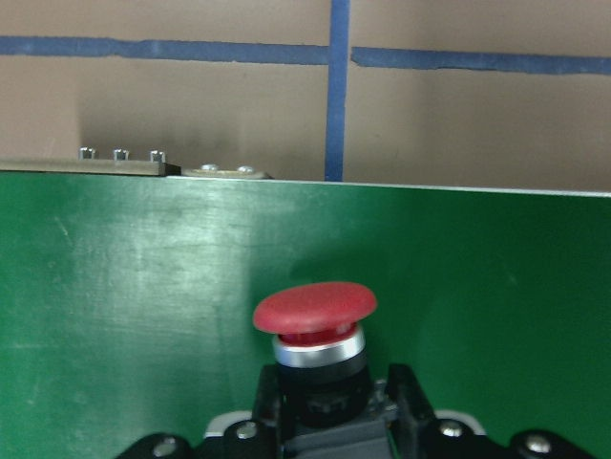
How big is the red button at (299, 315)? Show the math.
Physical size ≈ 4.2 cm
Edge pixels: (254, 323), (376, 302)
Apparent size = √((376 - 254)² + (323 - 302)²) = 124 px
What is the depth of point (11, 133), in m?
0.242
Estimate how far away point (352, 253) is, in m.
0.181
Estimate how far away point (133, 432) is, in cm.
18.7
